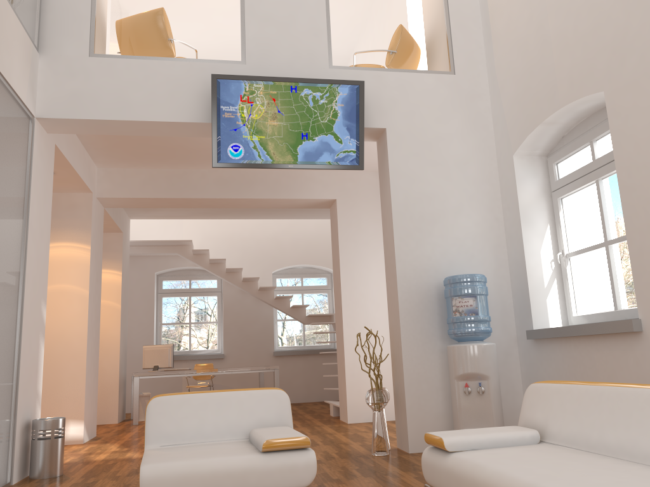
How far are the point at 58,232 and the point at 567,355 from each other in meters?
5.80

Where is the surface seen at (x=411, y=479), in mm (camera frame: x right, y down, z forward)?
(593, 1614, 3853)

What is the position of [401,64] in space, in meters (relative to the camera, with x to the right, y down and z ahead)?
(0.77, -1.79, 5.64)

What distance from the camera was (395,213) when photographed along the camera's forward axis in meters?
5.28

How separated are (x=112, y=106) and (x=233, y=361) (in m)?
6.89

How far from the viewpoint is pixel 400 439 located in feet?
16.6

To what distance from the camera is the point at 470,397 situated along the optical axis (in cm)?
466

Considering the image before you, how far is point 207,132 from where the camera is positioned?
536cm

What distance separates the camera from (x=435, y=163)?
215 inches

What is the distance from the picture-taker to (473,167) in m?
5.52

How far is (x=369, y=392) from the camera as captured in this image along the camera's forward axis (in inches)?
194

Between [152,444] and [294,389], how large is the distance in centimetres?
786

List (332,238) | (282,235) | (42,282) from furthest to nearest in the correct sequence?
(282,235)
(332,238)
(42,282)

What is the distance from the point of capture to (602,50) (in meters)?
4.04

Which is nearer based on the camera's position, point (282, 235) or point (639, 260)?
point (639, 260)

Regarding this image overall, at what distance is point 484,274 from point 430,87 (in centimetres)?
193

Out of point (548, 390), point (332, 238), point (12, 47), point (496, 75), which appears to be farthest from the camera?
point (332, 238)

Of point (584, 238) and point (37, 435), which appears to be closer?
point (37, 435)

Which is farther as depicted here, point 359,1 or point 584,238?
point 359,1

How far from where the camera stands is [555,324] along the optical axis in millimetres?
5005

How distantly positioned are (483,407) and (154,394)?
7602 mm

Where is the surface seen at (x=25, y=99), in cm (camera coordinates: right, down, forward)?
(-246, -119, 463)

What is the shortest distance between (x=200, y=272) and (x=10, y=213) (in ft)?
23.7
